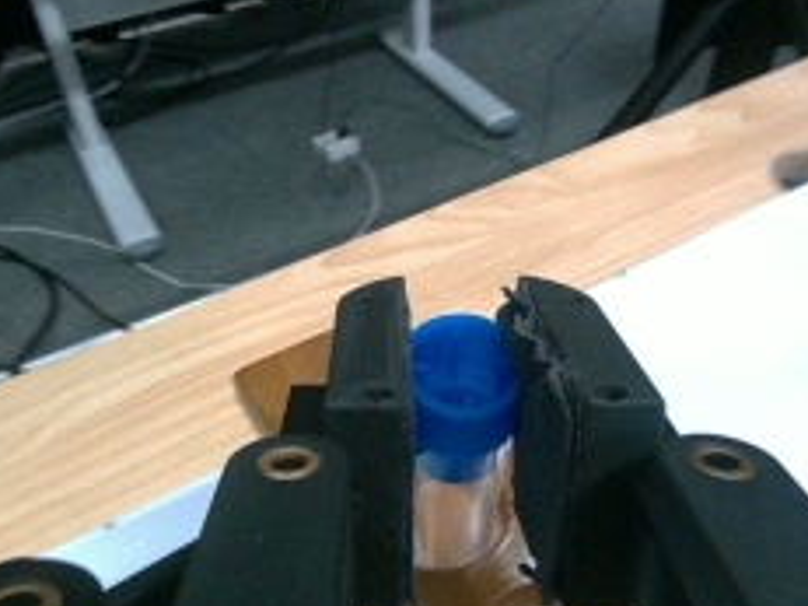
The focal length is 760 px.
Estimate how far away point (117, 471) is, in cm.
25.9
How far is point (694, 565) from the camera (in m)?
0.062
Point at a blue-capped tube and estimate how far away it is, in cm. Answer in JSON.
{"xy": [463, 359], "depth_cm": 9.3}
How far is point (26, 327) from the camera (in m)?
1.189
